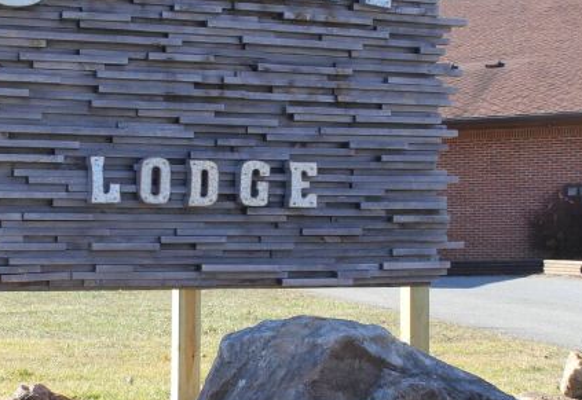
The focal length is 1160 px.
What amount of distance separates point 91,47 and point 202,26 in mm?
686

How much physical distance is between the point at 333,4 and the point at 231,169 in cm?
124

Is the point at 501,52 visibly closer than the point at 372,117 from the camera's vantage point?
No

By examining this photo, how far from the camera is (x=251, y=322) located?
45.1ft

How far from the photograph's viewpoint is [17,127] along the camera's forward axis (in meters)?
6.52

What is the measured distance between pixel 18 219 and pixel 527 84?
78.0ft

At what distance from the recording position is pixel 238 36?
704 cm

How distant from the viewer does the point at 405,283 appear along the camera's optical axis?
744 cm

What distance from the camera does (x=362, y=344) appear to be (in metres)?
5.69

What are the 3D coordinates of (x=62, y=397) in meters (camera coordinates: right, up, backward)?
(-1.42, -1.23, -7.14)

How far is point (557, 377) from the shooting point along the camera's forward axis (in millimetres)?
9294

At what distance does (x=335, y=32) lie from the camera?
24.0ft

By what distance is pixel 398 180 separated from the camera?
743cm

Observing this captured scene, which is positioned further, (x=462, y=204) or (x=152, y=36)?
(x=462, y=204)

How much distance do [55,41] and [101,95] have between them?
15.5 inches

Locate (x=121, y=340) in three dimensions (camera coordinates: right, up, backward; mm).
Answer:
(-1801, -1492, -12272)

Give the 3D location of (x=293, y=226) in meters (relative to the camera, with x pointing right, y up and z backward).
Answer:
(0.02, -0.16, -7.20)

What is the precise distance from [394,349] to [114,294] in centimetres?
1377

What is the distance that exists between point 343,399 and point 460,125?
75.7 feet

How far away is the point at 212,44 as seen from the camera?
6992mm

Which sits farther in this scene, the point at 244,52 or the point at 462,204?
the point at 462,204
